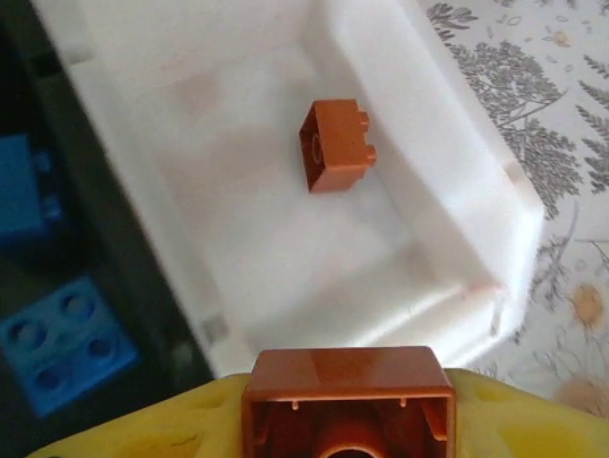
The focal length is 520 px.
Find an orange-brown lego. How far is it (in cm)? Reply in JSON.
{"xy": [338, 156], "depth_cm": 21.1}
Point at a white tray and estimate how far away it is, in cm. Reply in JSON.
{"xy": [199, 37], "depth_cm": 21.3}
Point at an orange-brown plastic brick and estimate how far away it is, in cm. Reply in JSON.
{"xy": [349, 433], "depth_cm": 7.6}
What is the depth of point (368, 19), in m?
0.20
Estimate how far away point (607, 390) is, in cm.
25.2
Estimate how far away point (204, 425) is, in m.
0.07
